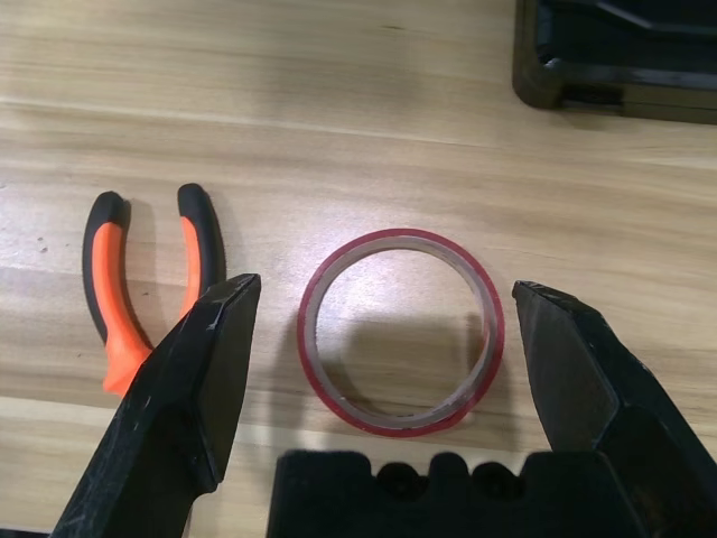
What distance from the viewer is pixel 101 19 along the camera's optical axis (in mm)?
233

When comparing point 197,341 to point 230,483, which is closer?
point 197,341

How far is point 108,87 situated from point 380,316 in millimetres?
182

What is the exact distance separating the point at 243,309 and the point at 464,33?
19.7cm

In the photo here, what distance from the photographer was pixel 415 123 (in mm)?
221

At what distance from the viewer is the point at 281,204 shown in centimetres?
21.6

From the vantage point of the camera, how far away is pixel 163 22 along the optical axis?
23.2cm

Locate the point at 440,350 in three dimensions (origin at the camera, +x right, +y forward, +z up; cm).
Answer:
(4.3, 20.6, -3.7)

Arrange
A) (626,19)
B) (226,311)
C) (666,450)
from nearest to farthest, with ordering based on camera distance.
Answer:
(666,450), (226,311), (626,19)

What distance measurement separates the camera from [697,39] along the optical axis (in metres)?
0.188

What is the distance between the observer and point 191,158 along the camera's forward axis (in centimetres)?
22.1

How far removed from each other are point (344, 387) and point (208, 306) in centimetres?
11.8

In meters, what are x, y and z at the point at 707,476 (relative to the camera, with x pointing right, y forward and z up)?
(0.054, 0.066, -0.031)

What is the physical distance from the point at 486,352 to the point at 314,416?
8.4 centimetres

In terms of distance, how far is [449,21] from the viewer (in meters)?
0.229

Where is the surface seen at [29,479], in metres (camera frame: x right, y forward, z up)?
(-0.144, 0.200, -0.095)

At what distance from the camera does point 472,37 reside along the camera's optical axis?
0.227m

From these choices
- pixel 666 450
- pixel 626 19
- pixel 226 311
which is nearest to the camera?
pixel 666 450

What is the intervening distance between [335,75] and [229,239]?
9.9cm

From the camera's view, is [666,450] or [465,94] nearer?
[666,450]

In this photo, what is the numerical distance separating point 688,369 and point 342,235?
0.174m

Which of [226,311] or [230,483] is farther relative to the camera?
[230,483]

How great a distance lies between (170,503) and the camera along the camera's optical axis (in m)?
0.076
